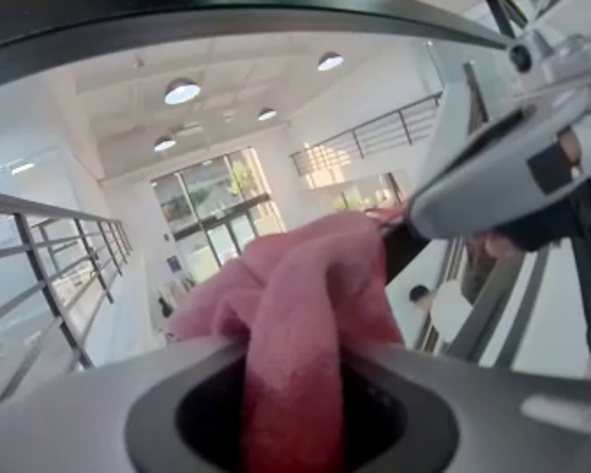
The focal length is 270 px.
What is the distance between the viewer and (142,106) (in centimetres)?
454.5

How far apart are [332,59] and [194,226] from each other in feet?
17.196

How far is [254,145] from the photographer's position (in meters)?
7.122

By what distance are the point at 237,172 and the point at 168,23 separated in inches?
293.16

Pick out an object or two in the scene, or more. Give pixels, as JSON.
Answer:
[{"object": "cloth", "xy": [291, 350]}]

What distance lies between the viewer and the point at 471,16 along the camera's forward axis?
333.9 centimetres

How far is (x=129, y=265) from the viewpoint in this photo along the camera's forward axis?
13.195ft

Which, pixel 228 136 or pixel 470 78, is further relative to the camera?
pixel 228 136

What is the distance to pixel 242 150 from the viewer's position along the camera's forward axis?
23.673 feet

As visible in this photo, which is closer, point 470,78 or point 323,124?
point 470,78

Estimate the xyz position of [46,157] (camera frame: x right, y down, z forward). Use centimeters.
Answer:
(-394.1, -112.3, 308.7)

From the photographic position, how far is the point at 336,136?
624.5cm

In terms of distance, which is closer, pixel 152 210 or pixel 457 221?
pixel 457 221

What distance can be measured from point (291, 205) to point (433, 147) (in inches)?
197.81

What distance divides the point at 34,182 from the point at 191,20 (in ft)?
16.433

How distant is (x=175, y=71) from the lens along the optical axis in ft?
12.840

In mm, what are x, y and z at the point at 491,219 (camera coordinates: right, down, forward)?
(88, -5, 106)

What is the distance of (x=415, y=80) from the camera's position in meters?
4.599
